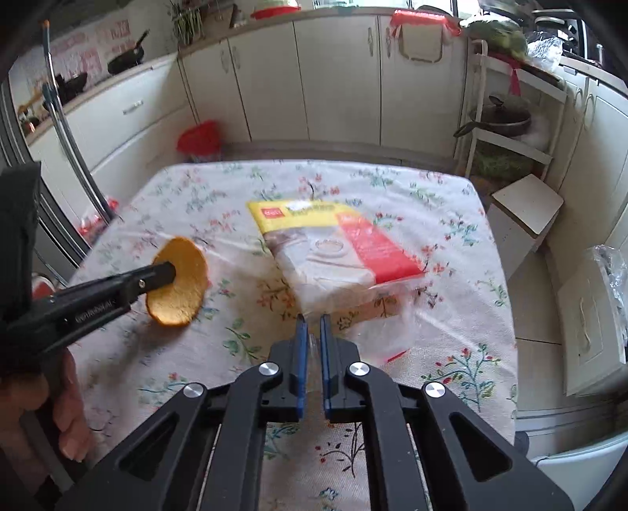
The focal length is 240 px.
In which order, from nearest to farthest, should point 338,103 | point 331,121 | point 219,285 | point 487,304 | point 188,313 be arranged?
point 487,304 < point 188,313 < point 219,285 < point 338,103 < point 331,121

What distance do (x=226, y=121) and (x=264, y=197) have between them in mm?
1261

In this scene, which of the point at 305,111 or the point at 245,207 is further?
the point at 305,111

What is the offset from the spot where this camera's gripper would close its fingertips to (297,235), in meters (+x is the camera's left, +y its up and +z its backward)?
(0.012, 0.054, -0.017)

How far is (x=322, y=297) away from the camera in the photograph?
0.379 ft

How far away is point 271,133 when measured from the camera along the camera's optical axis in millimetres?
1173

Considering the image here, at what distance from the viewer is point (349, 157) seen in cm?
111.8

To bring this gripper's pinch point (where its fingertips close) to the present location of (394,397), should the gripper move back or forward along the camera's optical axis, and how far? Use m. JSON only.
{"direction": "back", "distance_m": 0.070}

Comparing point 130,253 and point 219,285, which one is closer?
point 219,285

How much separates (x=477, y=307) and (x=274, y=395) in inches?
5.98

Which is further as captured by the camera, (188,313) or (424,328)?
(188,313)

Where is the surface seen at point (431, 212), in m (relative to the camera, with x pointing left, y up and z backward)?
(-0.112, 0.049, -0.209)

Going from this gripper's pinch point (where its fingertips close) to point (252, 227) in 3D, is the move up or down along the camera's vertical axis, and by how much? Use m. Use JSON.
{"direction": "up", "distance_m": 0.071}

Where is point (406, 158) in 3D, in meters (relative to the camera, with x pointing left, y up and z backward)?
(-0.448, 0.512, -1.035)

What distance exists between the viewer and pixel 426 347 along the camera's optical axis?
135 mm

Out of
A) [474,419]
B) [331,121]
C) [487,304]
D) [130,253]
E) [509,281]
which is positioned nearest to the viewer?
[474,419]

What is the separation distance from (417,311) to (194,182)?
1.054ft

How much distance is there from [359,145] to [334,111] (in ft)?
0.696

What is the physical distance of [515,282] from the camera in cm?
58.7

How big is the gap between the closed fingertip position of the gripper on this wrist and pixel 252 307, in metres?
0.063

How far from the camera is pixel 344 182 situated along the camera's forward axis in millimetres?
254

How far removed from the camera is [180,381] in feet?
0.451

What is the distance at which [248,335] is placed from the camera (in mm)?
157

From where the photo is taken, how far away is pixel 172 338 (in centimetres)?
15.9

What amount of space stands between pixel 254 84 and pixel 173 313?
1241 mm

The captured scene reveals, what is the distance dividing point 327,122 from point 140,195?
987 millimetres

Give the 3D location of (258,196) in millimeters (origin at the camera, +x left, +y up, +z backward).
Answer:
(62, 75, -258)
